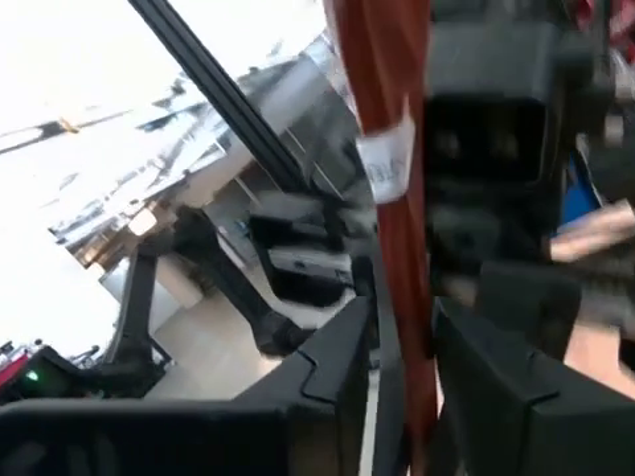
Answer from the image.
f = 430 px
Q1. distance camera pixel (348, 438)
Measure in m. Reply in plain English.
A1. The camera's distance to pixel (348, 438) comes out to 0.07m.

Q2. Figure out whether pixel (523, 329) or pixel (113, 232) is nearer the camera. Reply in plain English.
A2. Pixel (113, 232) and pixel (523, 329) differ in depth, and the closer of them is pixel (523, 329).

Q3. Report the depth value at pixel (197, 41). Measure in m. Reply in plain English.
A3. The distance from the camera to pixel (197, 41) is 0.57m.

Q4. How much distance separates the camera from pixel (29, 74), in m? Reply in plain English.
A4. The image puts pixel (29, 74) at a depth of 3.41m.

Q5. What's the camera's distance to pixel (204, 31), in m? Reply in plain English.
A5. From the viewpoint of this photo, pixel (204, 31) is 4.02m away.

Q6. Tell me how far into the scene pixel (46, 154) sits, measured from the camera. Measure in m. Reply in plain English.
A6. The camera's distance to pixel (46, 154) comes out to 3.98m.

